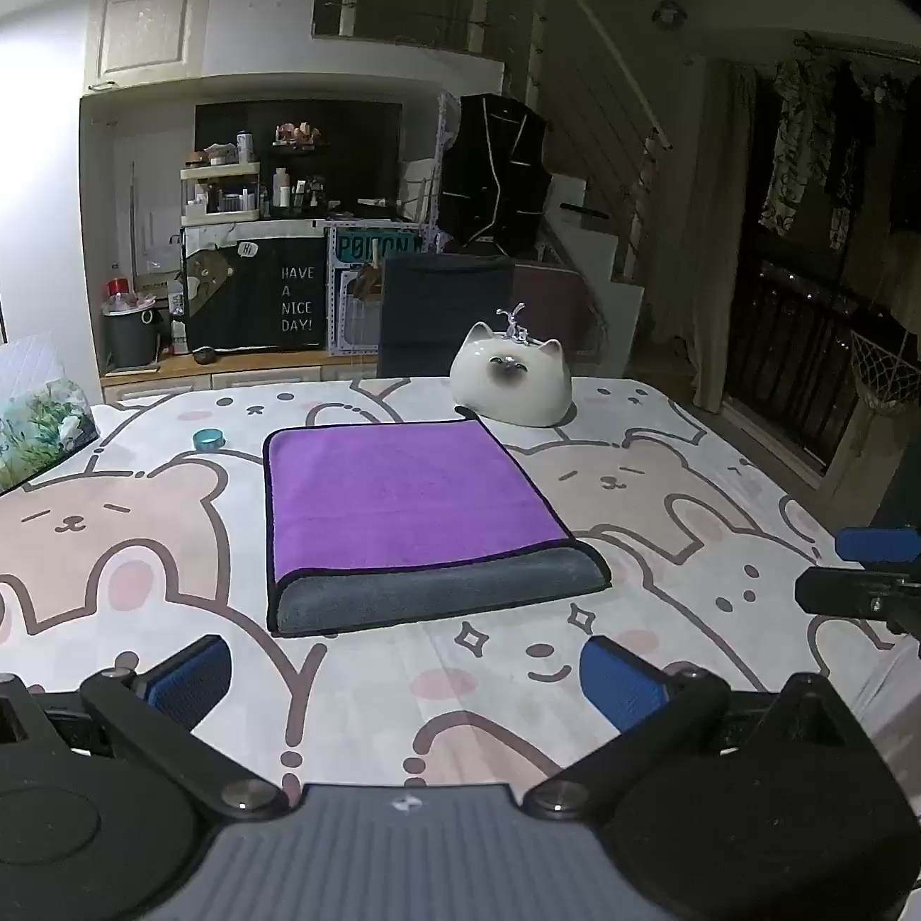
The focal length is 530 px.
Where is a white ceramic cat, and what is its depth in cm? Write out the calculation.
Pixel: (506, 375)
Edge pixels: (464, 341), (571, 394)
Apparent size = √((571 − 464)² + (394 − 341)²) = 119 px
Physical size ≈ 16.7 cm
Depth = focal length × physical size ÷ apparent size = 530 × 16.7 ÷ 119 = 74.4 cm
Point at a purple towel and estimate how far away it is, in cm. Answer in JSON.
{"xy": [412, 496], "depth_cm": 55.1}
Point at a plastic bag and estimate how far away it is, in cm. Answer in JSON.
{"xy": [26, 417], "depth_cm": 51.7}
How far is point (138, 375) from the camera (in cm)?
203.4
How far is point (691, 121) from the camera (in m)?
2.129
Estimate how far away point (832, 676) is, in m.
0.375
